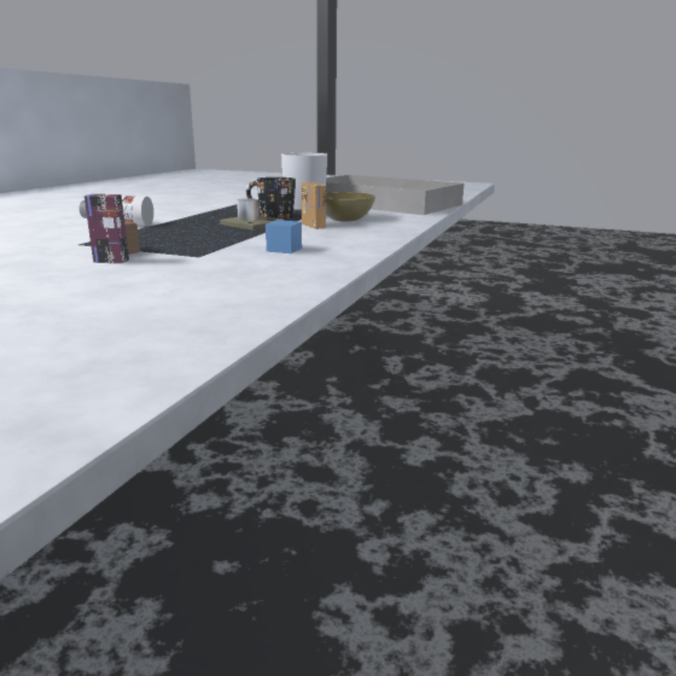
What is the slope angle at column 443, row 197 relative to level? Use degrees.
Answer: 90 deg
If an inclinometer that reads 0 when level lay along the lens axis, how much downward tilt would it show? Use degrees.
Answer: 21 deg
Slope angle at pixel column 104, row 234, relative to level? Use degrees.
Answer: 90 deg
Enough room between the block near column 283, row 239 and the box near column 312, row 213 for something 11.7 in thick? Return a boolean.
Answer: False
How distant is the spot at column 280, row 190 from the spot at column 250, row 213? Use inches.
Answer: 3.2 in
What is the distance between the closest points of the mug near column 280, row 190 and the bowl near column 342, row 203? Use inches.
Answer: 1.5 in
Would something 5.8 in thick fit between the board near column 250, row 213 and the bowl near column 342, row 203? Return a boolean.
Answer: False
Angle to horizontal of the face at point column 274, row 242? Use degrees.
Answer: 90 deg
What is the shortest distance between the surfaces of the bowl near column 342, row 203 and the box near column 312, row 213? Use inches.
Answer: 0.9 in
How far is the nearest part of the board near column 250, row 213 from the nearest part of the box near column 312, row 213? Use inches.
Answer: 1.2 in
